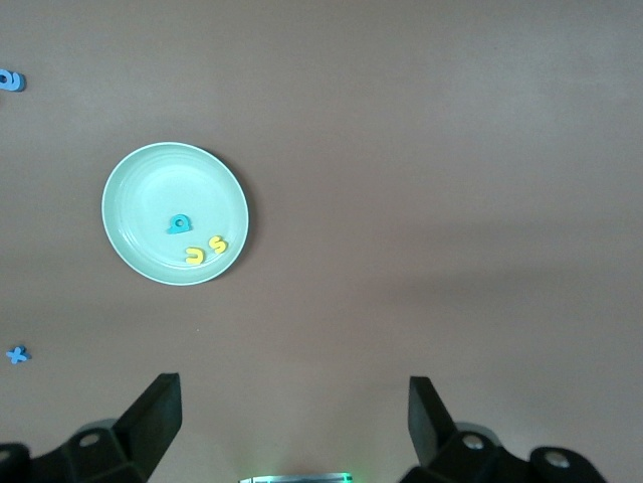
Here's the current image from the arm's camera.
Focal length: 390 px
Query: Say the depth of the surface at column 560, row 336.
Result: The distance from the camera to the surface at column 560, row 336 comes out to 62.4 centimetres.
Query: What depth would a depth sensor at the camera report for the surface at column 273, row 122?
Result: Measured from the camera, the surface at column 273, row 122 is 52.9 centimetres away.
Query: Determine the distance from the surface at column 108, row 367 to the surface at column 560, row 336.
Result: The surface at column 108, row 367 and the surface at column 560, row 336 are 72.6 centimetres apart.
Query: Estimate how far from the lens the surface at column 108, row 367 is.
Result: The surface at column 108, row 367 is at a depth of 61.2 centimetres.
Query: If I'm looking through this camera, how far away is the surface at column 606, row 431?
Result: The surface at column 606, row 431 appears at a camera distance of 67.2 centimetres.
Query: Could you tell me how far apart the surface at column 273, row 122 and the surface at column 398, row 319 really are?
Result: Measured in 3D, the distance from the surface at column 273, row 122 to the surface at column 398, row 319 is 34.7 centimetres.
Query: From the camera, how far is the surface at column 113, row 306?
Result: The image puts the surface at column 113, row 306 at a depth of 58.7 centimetres.
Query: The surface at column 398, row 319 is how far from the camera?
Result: Seen from the camera, the surface at column 398, row 319 lies at a depth of 60.7 centimetres.
